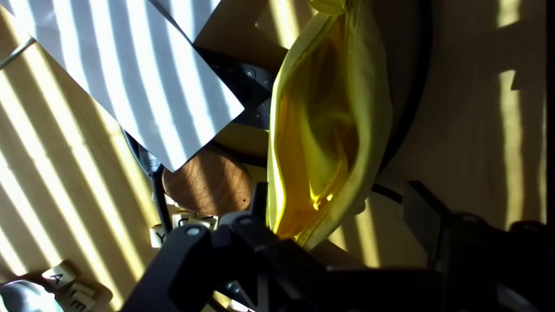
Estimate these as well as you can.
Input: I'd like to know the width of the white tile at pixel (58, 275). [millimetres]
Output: About 21 millimetres.
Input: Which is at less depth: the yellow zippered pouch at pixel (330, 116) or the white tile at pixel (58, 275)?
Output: The yellow zippered pouch.
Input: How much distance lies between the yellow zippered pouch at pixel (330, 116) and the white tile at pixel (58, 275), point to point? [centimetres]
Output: About 26.6 centimetres.
